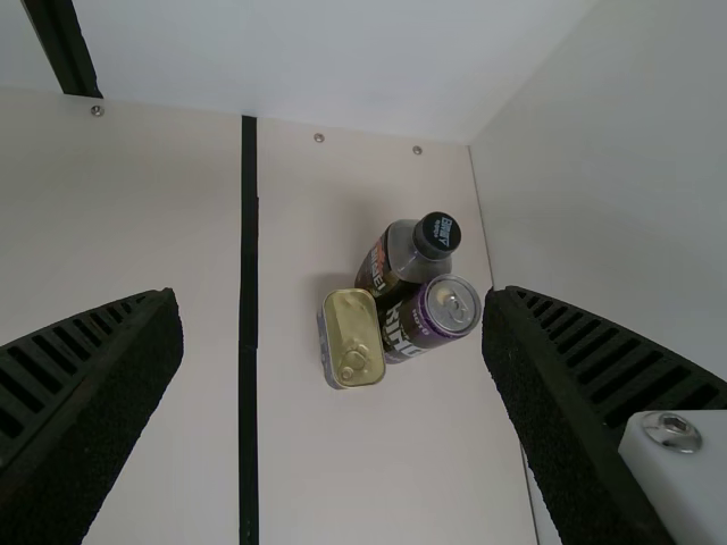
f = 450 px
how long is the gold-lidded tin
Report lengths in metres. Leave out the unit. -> 0.098
